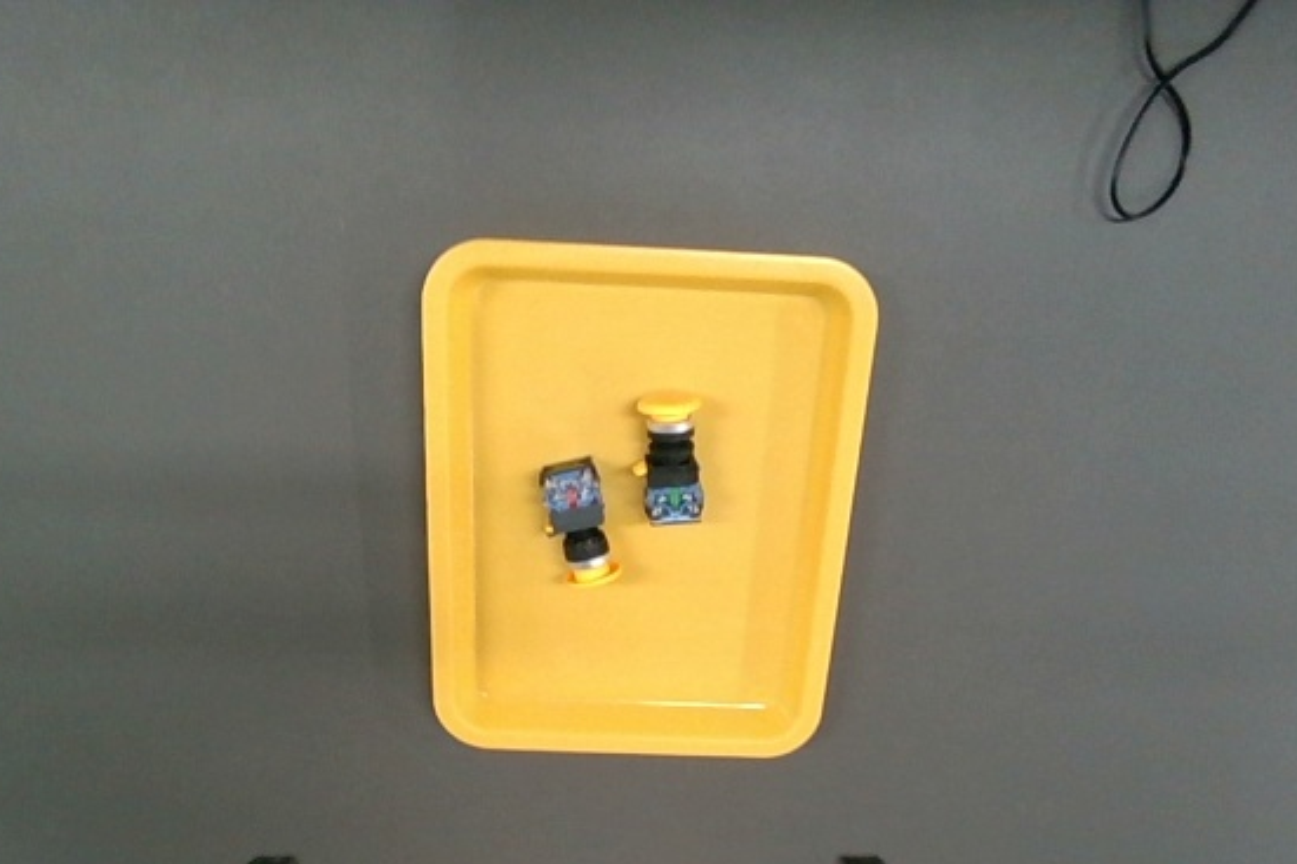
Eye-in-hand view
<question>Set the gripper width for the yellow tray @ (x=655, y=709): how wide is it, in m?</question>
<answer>0.266 metres</answer>
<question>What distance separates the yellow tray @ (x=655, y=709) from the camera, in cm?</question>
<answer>65.0 centimetres</answer>
